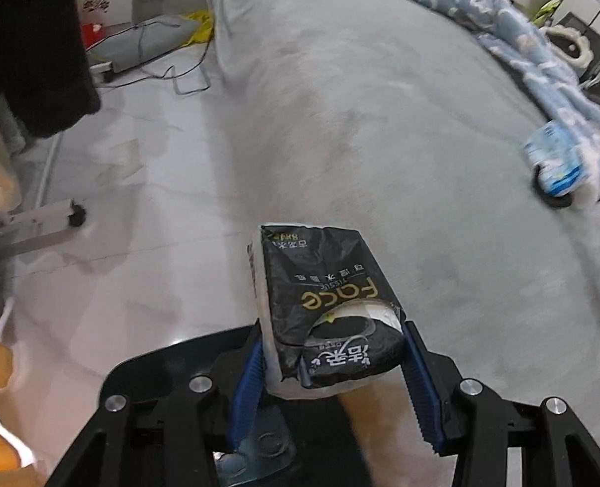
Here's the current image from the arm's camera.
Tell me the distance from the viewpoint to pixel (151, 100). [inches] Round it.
Around 33 inches
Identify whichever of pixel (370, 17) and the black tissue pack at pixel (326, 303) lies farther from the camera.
Pixel (370, 17)
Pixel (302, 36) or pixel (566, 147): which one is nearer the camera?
Pixel (566, 147)
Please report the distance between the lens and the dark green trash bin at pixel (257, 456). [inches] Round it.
Around 16 inches
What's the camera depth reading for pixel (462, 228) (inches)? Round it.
Around 7 inches
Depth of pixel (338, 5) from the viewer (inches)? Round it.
Around 16 inches
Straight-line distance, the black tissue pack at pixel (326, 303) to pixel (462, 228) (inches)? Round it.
Around 5 inches
